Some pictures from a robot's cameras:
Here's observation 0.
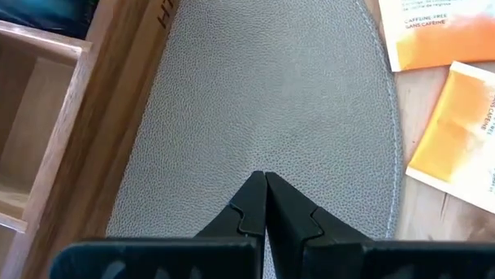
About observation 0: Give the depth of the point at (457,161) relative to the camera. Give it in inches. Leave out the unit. 5.2
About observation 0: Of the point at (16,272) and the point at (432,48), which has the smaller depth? point at (16,272)
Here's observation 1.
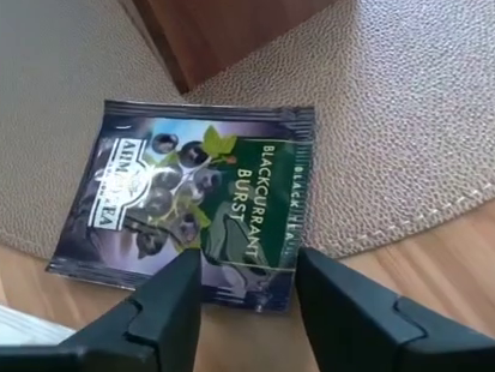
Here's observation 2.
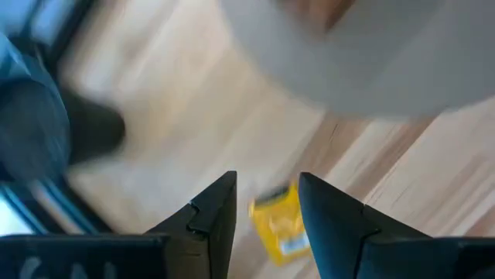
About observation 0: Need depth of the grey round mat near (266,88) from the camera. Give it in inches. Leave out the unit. 5.9
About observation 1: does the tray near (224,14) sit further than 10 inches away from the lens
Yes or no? No
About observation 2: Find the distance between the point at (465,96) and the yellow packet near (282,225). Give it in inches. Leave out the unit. 8.7
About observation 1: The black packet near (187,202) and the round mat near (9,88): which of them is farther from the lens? round mat
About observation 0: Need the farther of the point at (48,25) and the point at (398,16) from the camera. point at (398,16)
